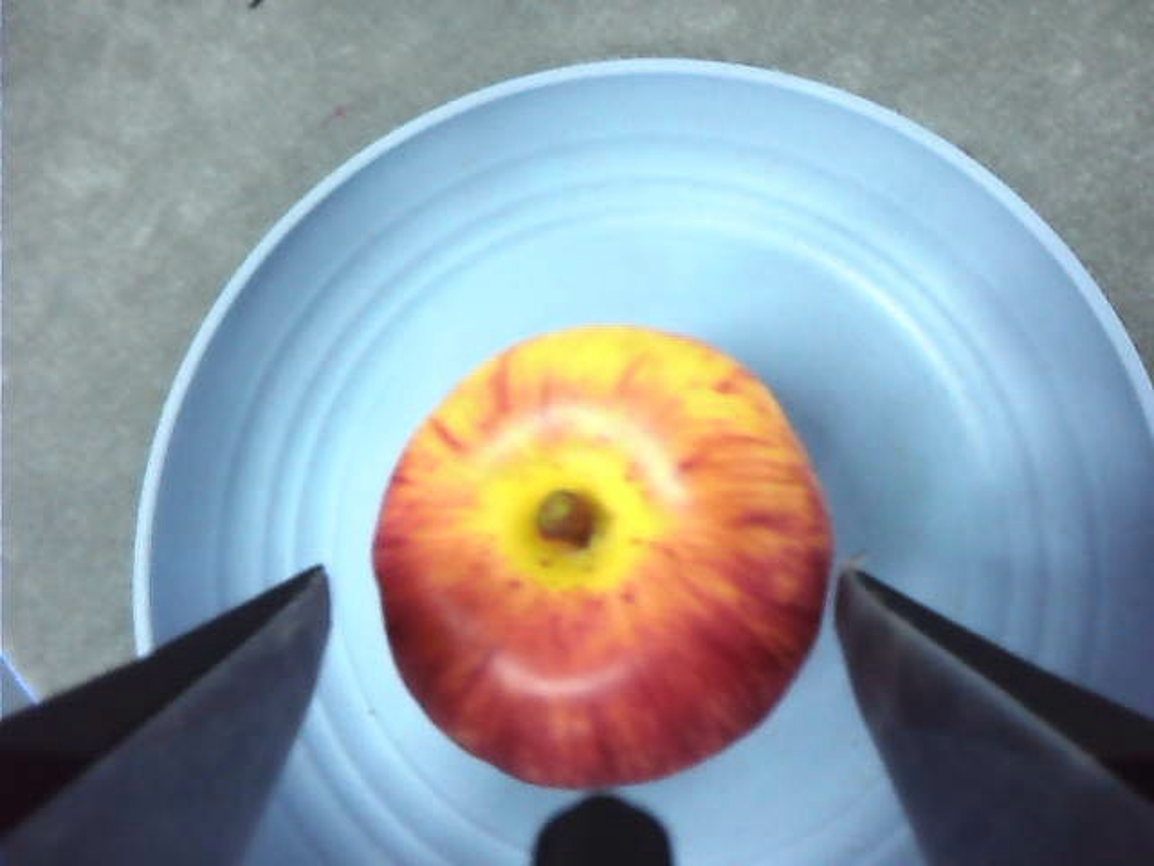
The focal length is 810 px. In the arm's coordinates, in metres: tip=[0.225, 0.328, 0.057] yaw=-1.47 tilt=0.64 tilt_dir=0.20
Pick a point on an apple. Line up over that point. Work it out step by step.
Apple: pixel (604, 551)
Where the gripper would land: (590, 587)
Error right in the image ≈ 0.003 m
Error up in the image ≈ 0.003 m
Image right, in the arm's axes = (cos(yaw), sin(yaw)) = (cos(-1.47), sin(-1.47)) = (0.101, -0.995)
Image up, in the arm's axes = (-sin(yaw), cos(yaw)) = (0.995, 0.101)
Move = error right × image right + error up × image up = 0.003 × (0.101, -0.995) + 0.003 × (0.995, 0.101) = (0.003, -0.003) m
Target = tip + move = (0.225, 0.328) + (0.003, -0.003) = (0.228, 0.325) m
Distance to move = √(0.003² + (-0.003)²) = 0.004 m
Lined up already (within 0.02 m)? 0.004 < 0.02, so yes
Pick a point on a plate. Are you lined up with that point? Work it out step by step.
Plate: pixel (940, 307)
Where the gripper would land: (590, 587)
Error right in the image ≈ 0.073 m
Error up in the image ≈ 0.062 m
Image right, in the arm's axes = (cos(yaw), sin(yaw)) = (cos(-1.47), sin(-1.47)) = (0.101, -0.995)
Image up, in the arm's axes = (-sin(yaw), cos(yaw)) = (0.995, 0.101)
Move = error right × image right + error up × image up = 0.073 × (0.101, -0.995) + 0.062 × (0.995, 0.101) = (0.069, -0.066) m
Target = tip + move = (0.225, 0.328) + (0.069, -0.066) = (0.294, 0.262) m
Distance to move = √(0.069² + (-0.066)²) = 0.095 m
Lined up (within 0.02 m)? 0.095 ≥ 0.02, so no
